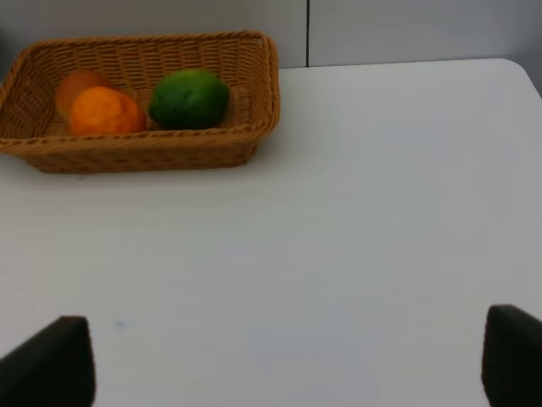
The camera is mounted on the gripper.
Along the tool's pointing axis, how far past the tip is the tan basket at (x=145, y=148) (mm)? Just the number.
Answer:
377
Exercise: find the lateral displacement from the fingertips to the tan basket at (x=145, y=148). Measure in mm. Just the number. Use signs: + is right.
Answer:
-112
